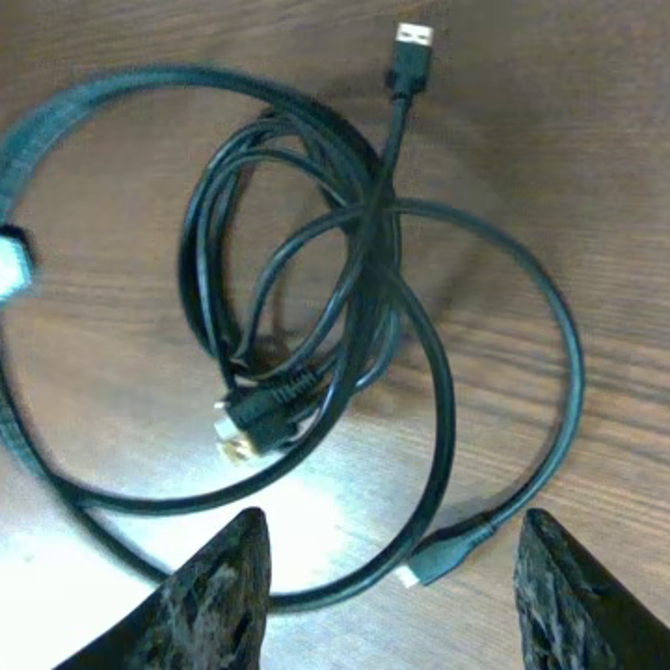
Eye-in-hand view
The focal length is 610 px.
[request] Which way is the small plug at (x=453, y=540), left or right of the gripper jaws?
[reply] right
[request] Going 140 millimetres along the direction the fingers point: short of the small plug at (x=453, y=540) still?
[reply] No.
